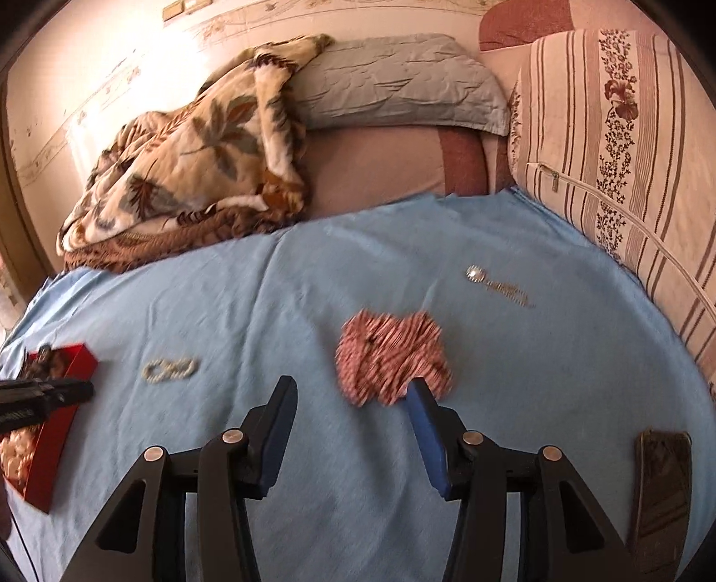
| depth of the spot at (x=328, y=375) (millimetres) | 208 |
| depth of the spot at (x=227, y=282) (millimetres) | 338 |
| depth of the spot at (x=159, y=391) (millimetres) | 208 |
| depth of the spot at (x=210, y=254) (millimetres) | 422 |
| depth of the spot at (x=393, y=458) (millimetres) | 149 |
